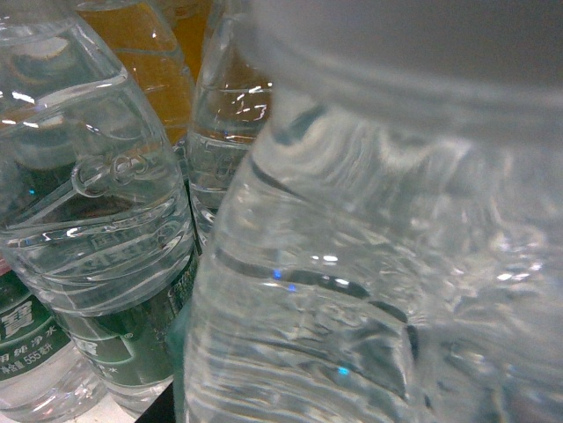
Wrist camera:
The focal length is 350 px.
pixel (79, 256) depth from viewpoint: 4 inches
pixel (158, 341) depth from viewpoint: 6 inches
pixel (49, 392) depth from viewpoint: 7 inches
